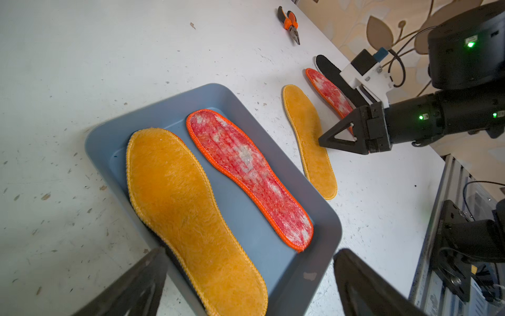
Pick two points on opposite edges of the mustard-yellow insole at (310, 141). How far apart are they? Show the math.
Actual size ≈ 23.6 cm
Opposite edges: (293, 85), (328, 199)
Apparent size = √((328 - 293)² + (199 - 85)²) = 119 px
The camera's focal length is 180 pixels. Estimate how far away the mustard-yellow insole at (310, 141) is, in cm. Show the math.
Depth = focal length × actual size / apparent size = 180 × 23.6 / 119 = 35.7 cm
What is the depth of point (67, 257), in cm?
16.0
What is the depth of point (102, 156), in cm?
19.3
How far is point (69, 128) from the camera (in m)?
0.20
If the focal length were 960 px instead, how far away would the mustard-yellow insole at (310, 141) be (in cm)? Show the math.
Depth = focal length × actual size / apparent size = 960 × 23.6 / 119 = 190.4 cm
